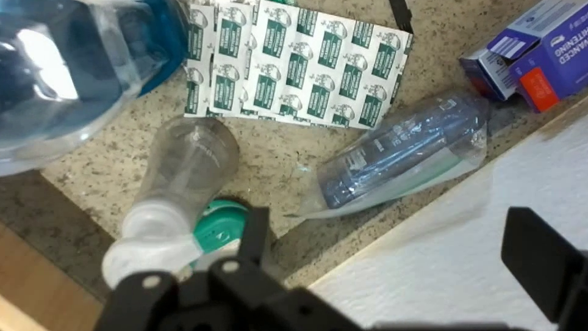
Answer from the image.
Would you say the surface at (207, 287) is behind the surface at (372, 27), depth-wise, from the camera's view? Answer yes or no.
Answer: no
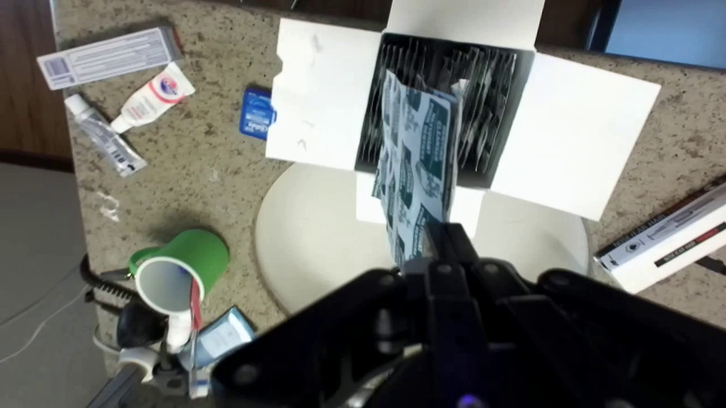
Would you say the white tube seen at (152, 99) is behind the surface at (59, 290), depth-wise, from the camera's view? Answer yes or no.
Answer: no
